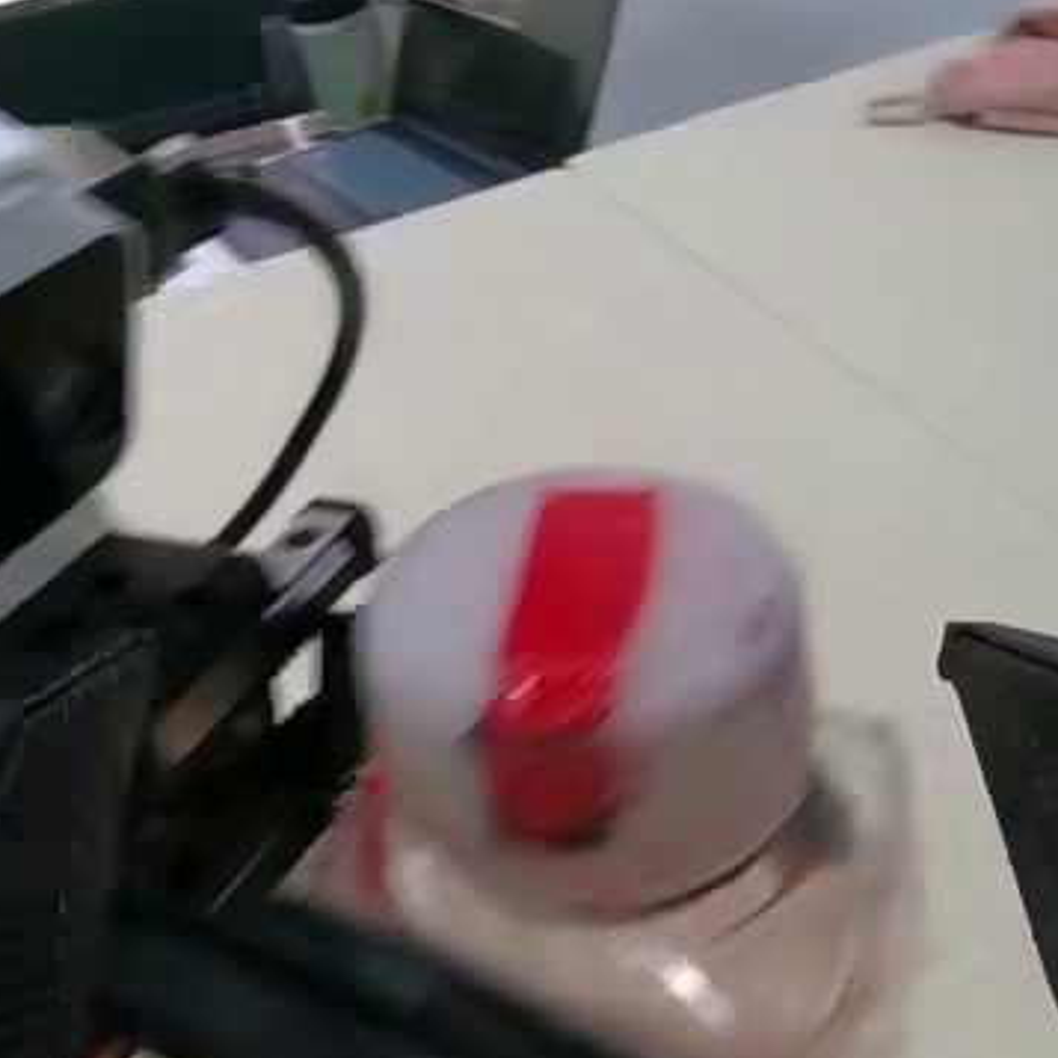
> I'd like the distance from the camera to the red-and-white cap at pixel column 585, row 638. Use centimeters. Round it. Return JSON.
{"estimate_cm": 9}
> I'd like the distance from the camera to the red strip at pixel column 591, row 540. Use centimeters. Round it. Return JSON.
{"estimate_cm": 10}
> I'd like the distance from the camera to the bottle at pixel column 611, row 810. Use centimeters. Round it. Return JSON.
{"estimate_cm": 9}
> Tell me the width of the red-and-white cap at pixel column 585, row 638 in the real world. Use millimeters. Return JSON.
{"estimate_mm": 35}
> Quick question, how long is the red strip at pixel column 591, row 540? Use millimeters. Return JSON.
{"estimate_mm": 30}
